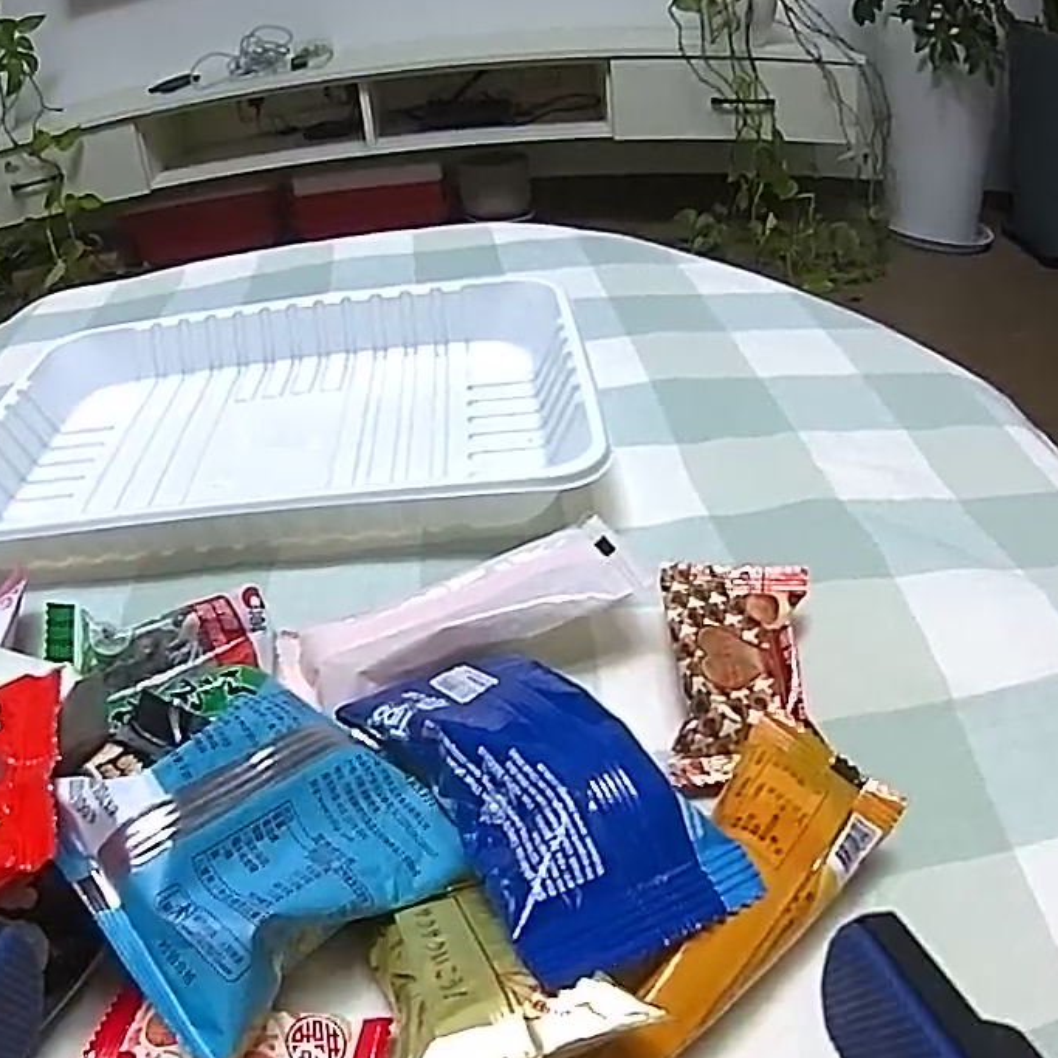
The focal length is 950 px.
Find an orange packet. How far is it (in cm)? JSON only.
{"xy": [738, 941], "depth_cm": 18.3}
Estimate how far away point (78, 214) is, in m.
1.90
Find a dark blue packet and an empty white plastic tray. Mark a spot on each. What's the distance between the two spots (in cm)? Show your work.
Dark blue packet: at (552, 801), depth: about 19.0 cm
Empty white plastic tray: at (273, 429), depth: about 41.3 cm
Offset in the image plane: about 16.0 cm
Depth offset = 41.3 - 19.0 = 22.3 cm
Straight-line distance = sqrt(offset in the image plane^2 + depth offset^2) = sqrt(16.0^2 + 22.3^2) = 27.4 cm
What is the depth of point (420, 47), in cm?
176.1
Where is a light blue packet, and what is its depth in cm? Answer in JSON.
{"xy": [257, 863], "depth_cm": 19.9}
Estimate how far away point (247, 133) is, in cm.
189.9
